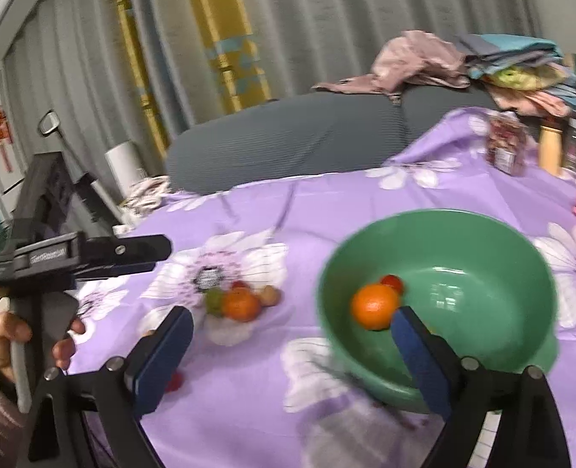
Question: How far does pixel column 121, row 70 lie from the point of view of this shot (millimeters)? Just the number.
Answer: 989

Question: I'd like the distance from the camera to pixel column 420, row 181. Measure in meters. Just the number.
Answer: 0.443

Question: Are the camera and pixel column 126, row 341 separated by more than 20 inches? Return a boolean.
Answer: false

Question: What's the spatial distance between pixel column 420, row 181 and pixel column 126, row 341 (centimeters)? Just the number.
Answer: 56.2

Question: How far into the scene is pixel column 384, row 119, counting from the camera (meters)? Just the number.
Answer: 0.583

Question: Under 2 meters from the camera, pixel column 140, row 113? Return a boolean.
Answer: true

